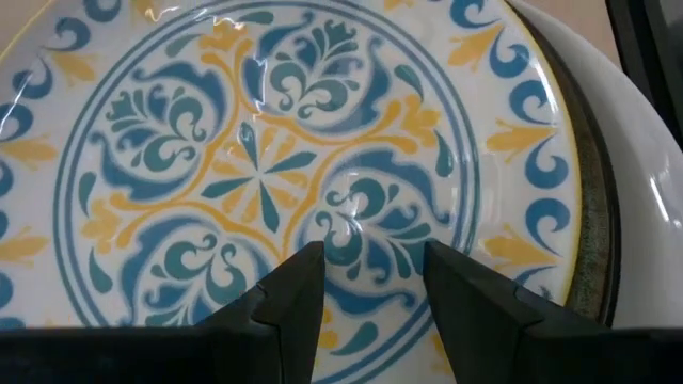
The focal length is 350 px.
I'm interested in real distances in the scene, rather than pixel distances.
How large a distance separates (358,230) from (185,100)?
7.5 cm

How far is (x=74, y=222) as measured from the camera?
0.111 metres

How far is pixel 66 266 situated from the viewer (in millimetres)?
108

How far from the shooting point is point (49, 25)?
12.0 cm

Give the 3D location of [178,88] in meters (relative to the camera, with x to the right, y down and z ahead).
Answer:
(-0.058, -0.037, 0.120)

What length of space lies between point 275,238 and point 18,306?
81mm

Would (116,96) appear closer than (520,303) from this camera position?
No

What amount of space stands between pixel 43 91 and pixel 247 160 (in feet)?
0.252

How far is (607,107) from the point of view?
0.358ft

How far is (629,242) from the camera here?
0.102 metres

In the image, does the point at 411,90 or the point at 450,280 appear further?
the point at 411,90

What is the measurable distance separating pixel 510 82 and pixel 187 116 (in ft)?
0.345

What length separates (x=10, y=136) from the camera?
11.6cm

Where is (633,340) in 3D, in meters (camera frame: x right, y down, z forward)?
(0.032, 0.016, 0.038)

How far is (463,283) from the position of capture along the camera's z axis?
3.08 inches

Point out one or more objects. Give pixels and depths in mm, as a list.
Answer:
- white plate (640, 160): 105 mm

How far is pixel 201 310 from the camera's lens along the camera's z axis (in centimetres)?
10.4

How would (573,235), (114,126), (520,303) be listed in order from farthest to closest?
(114,126), (573,235), (520,303)
